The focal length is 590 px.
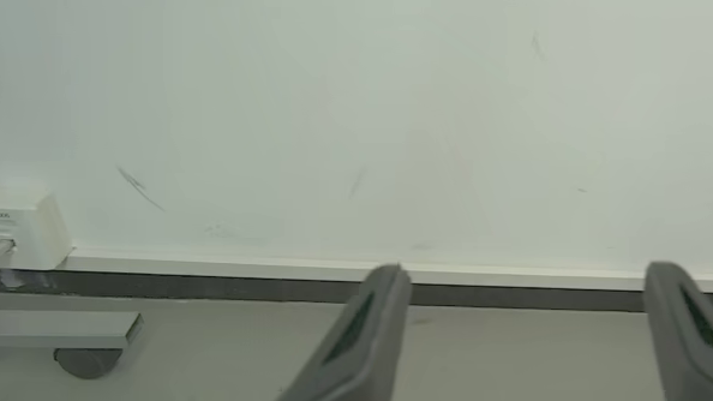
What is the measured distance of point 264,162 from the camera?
764 mm

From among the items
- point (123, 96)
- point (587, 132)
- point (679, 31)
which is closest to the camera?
point (679, 31)

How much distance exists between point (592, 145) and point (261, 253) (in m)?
0.458

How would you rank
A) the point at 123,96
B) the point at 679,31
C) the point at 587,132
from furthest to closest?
the point at 123,96 > the point at 587,132 > the point at 679,31

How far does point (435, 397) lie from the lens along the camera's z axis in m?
0.695

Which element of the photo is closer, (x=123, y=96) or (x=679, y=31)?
(x=679, y=31)

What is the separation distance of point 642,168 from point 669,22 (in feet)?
0.591

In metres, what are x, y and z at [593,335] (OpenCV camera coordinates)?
(0.323, 0.187, 0.753)

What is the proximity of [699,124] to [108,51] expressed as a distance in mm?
672

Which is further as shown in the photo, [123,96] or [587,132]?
[123,96]

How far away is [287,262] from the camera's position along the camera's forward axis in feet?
2.727

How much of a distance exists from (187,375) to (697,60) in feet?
2.320

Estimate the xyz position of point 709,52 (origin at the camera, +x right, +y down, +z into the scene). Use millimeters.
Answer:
(388, -170, 588)

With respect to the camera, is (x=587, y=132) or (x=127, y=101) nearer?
(x=587, y=132)

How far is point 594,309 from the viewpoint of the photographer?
2.593ft

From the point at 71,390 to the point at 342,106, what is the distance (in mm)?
457

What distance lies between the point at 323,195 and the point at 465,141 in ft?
0.636

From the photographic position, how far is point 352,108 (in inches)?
27.78

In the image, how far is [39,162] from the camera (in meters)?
0.816

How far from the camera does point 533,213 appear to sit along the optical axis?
733mm

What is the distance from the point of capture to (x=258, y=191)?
0.785 m

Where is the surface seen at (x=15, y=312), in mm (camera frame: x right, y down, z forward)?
(-381, 131, 772)

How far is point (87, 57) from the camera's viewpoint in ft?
2.405
